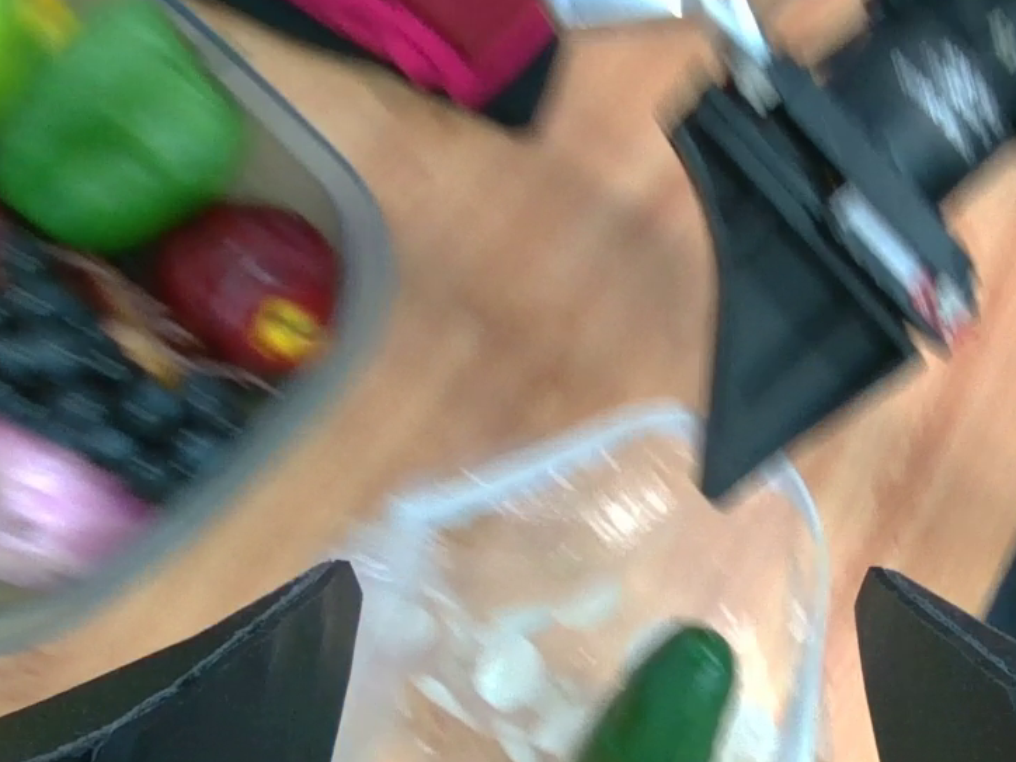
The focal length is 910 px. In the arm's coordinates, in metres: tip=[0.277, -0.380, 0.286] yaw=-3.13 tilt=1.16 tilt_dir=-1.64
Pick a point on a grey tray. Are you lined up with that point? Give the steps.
Grey tray: at (350, 216)
Going straight down, the gripper lands at: (506, 684)
Gap right in the image ≈ -0.075 m
Gap up in the image ≈ 0.179 m
Image right, in the arm's axes = (cos(yaw), sin(yaw)) = (cos(-3.13), sin(-3.13)) = (-1.000, -0.012)
Image up, in the arm's axes = (-sin(yaw), cos(yaw)) = (0.012, -1.000)
Move = gap right × image right + gap up × image up = -0.075 × (-1.000, -0.012) + 0.179 × (0.012, -1.000) = (0.077, -0.178) m
Goal = tip + move = (0.277, -0.380) + (0.077, -0.178) = (0.354, -0.558) m
Length of the move = √(0.077² + (-0.178)²) = 0.194 m
Lined up (within 0.02 m)? 0.194 ≥ 0.02, so no
